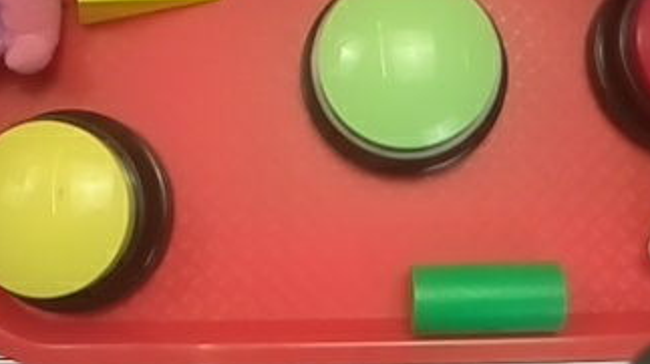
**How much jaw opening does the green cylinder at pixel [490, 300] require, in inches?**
About 1.1 inches.

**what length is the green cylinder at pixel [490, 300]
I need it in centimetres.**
I'd guess 6.2 centimetres.

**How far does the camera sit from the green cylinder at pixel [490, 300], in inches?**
It's 10.3 inches away.

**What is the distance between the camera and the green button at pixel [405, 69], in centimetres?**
That's 26.0 centimetres.

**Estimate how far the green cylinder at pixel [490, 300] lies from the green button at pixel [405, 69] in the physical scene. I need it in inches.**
I'd say 3.8 inches.

